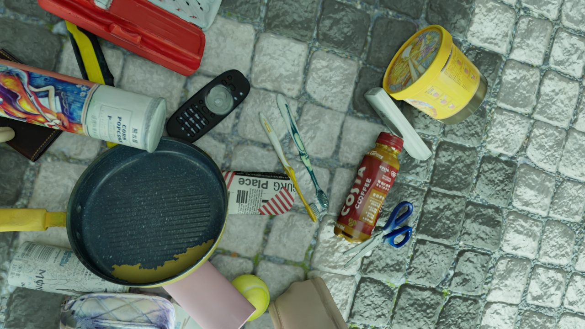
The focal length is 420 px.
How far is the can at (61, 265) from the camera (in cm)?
56.0
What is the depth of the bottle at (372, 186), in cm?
64.7
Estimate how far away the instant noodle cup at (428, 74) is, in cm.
63.1
